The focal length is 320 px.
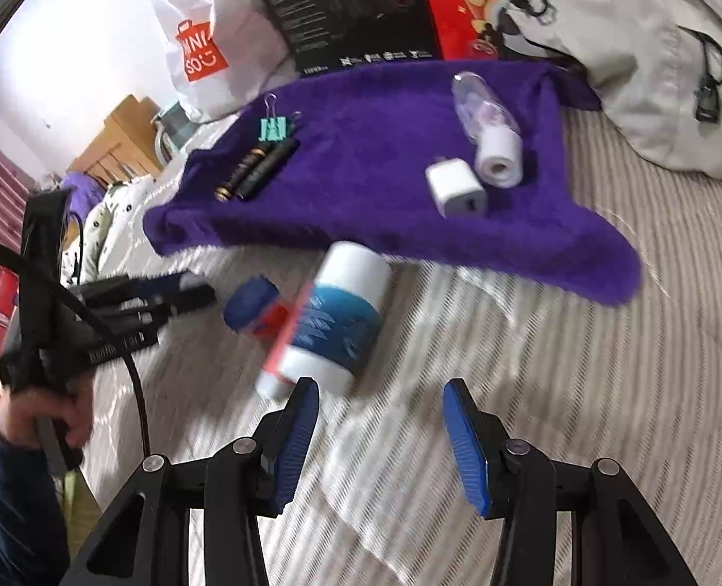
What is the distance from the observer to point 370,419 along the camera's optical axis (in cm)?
15.1

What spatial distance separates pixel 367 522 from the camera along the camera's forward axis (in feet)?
0.41

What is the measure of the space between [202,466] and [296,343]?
3.19 inches

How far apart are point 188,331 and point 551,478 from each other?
0.25 m

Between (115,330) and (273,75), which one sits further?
(273,75)

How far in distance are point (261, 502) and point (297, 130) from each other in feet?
1.10

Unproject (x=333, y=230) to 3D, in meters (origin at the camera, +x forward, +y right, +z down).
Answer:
(0.179, -0.016, -0.036)

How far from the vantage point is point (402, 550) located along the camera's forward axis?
0.11 metres

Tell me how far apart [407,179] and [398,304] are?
9.6 centimetres

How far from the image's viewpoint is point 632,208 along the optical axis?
14.9cm

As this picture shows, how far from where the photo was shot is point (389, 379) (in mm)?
158

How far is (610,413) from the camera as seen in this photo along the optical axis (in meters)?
0.11

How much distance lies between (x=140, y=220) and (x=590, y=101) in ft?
1.89

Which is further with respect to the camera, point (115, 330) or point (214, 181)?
point (214, 181)

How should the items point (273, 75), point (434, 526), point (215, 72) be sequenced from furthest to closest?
point (273, 75), point (215, 72), point (434, 526)

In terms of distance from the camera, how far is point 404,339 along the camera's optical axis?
16.5cm

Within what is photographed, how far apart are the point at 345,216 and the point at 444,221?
5.5 centimetres

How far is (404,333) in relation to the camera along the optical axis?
0.548 ft

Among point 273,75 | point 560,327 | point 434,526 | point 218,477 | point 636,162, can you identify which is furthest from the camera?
point 273,75

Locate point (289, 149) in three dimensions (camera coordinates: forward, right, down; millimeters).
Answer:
(276, -70, -137)

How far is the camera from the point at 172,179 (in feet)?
1.32

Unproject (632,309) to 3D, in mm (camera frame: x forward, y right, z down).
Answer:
(125, 146, 7)

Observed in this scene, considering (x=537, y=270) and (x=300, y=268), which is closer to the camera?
(x=537, y=270)
